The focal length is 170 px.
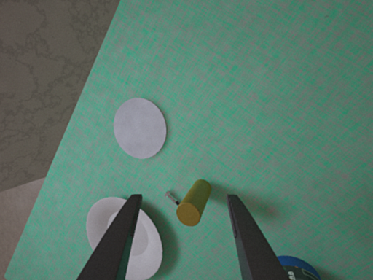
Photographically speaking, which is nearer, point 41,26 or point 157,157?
point 157,157

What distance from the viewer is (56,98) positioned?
556 millimetres

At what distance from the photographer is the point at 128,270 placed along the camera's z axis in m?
0.287

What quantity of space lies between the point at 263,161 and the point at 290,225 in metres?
0.086

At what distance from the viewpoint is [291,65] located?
0.595 feet

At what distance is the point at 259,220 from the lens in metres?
0.218

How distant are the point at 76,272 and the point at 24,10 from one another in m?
0.576

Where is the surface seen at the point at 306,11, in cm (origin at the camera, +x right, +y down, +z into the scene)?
(12.2, -13.0, 17.1)

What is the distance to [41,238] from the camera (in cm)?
37.7

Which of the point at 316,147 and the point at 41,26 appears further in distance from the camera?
the point at 41,26

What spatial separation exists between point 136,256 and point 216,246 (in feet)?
0.475

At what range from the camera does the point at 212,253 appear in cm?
24.7

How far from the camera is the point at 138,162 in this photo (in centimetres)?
26.3

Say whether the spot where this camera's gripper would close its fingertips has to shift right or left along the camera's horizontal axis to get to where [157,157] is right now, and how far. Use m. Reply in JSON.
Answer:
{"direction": "left", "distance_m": 0.041}

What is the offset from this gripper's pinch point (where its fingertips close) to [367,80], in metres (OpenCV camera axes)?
(0.178, -0.099, 0.039)

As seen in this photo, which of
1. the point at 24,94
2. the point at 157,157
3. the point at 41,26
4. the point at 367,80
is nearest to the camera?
the point at 367,80

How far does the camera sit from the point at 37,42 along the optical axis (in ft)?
1.381

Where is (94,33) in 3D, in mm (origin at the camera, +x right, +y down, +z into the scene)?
(-284, -329, 522)

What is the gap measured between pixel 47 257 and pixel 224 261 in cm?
40.7

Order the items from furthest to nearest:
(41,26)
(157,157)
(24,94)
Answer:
1. (24,94)
2. (41,26)
3. (157,157)

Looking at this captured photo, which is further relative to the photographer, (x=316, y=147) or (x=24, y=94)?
(x=24, y=94)

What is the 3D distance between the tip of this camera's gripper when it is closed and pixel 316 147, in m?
0.161

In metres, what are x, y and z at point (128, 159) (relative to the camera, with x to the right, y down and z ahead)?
(-0.094, 0.031, 0.269)

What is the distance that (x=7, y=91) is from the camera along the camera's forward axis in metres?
0.435

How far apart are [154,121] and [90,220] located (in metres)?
0.213

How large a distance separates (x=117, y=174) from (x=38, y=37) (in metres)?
0.422
